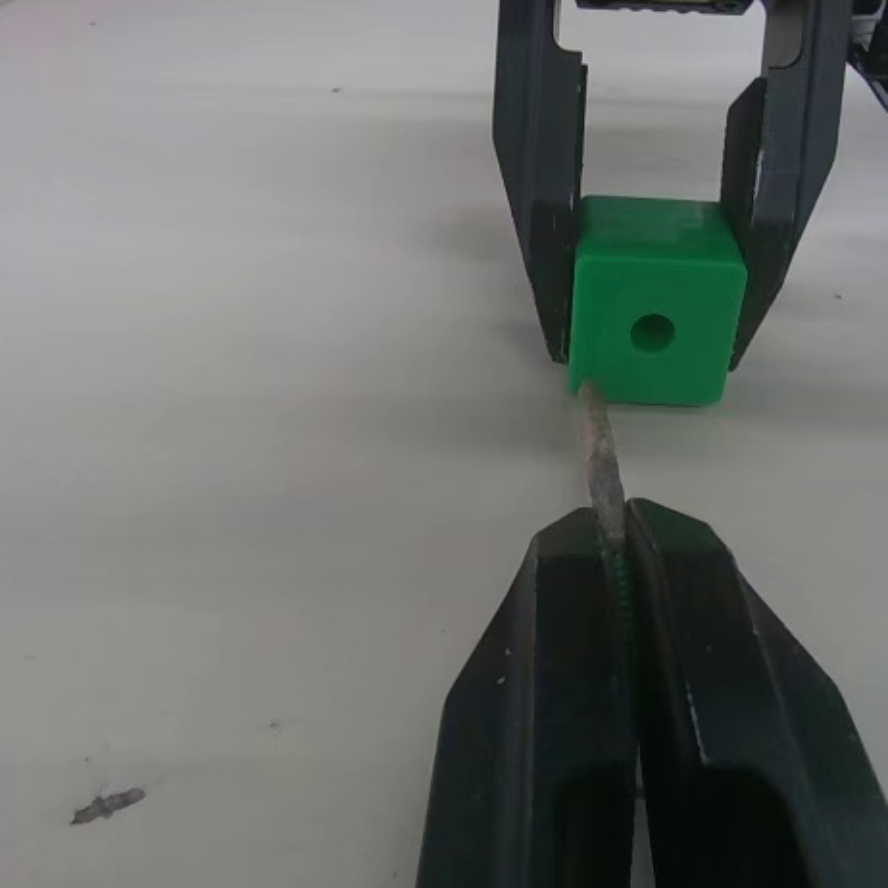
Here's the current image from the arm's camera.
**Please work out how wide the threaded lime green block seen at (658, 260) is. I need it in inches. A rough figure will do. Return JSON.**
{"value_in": 1}

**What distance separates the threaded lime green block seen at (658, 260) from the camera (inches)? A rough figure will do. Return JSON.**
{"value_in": 5}

